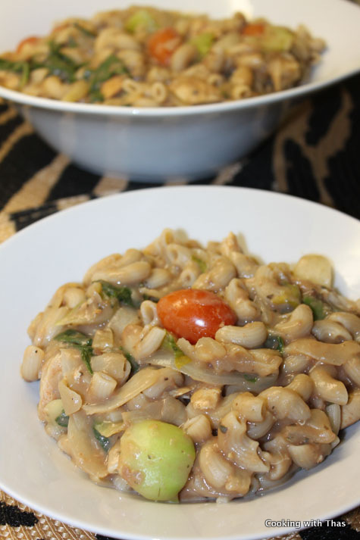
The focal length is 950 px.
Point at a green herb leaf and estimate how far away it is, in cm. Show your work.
Position in the image: (78, 344)
Edges: (65, 330), (92, 373)
Apparent span = √((92 - 65)² + (373 - 330)²) = 51 px
Actual span ≈ 1.8 cm
Depth = focal length · actual span / apparent span = 950 · 1.8 / 51 = 33.5 cm
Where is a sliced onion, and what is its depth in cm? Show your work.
Position in the image: (211, 375)
Edges: (146, 358), (270, 385)
Apparent span = √((270 - 146)² + (385 - 358)²) = 127 px
Actual span ≈ 4.4 cm
Depth = focal length · actual span / apparent span = 950 · 4.4 / 127 = 32.9 cm
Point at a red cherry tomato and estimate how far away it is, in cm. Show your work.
Position in the image: (194, 313)
Edges: (158, 310), (236, 316)
Apparent span = √((236 - 158)² + (316 - 310)²) = 78 px
Actual span ≈ 2.8 cm
Depth = focal length · actual span / apparent span = 950 · 2.8 / 78 = 34.1 cm
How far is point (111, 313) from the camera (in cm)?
35.7
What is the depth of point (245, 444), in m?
0.311
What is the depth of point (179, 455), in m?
0.310
